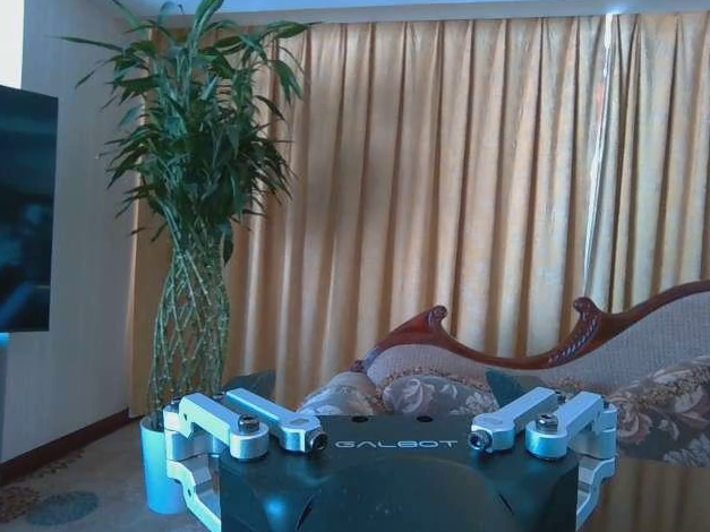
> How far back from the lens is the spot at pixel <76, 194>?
7.3ft.
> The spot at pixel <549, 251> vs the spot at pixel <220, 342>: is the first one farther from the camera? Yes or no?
Yes.
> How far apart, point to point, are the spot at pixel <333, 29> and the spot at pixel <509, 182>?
4.2ft.
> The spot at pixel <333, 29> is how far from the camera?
8.0ft.
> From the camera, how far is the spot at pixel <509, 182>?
7.4ft.
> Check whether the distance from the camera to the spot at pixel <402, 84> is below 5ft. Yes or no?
No.
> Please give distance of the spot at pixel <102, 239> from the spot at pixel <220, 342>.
3.5ft.
